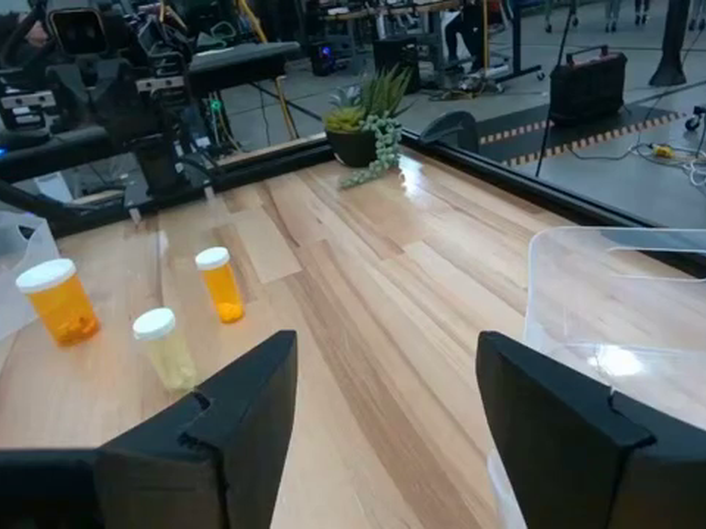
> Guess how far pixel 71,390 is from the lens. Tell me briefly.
35.6 centimetres from the camera.
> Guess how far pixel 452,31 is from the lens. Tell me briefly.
486.8 centimetres from the camera.
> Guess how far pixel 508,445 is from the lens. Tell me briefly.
9.0 centimetres from the camera.
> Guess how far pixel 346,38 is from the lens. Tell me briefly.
494.0 centimetres from the camera.
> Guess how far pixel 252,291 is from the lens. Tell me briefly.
44.2 centimetres from the camera.
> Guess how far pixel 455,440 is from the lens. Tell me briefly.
26.0 centimetres from the camera.
